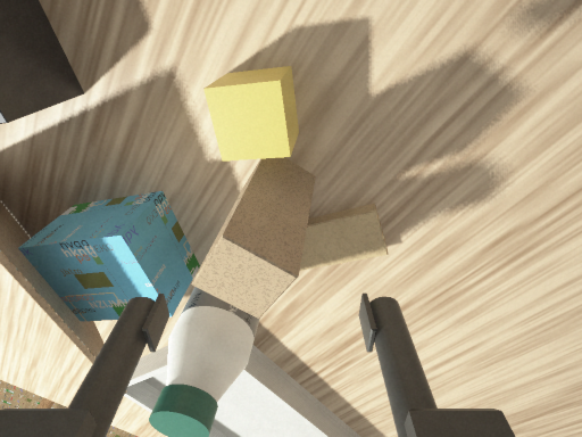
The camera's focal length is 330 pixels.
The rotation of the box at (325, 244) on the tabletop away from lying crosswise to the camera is 21°.
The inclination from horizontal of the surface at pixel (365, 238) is 0°.
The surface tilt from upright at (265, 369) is 0°.
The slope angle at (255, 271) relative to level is 0°.
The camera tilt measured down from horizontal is 55°.
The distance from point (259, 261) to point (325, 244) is 10.7 cm.
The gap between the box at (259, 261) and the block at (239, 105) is 0.8 cm.
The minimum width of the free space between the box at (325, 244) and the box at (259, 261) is 0.9 cm.
